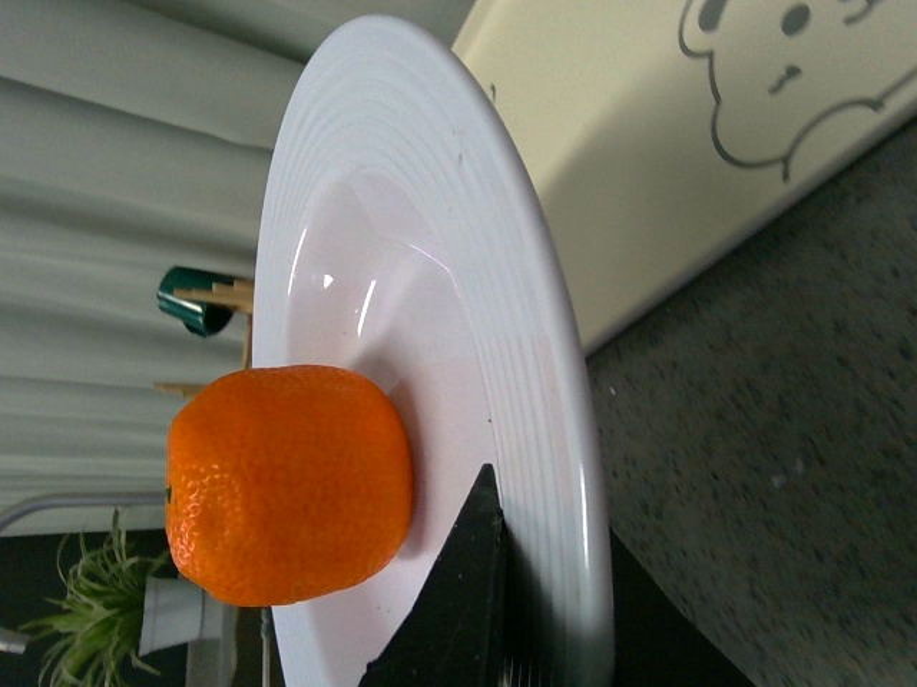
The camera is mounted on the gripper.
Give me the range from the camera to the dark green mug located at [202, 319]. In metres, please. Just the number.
0.572
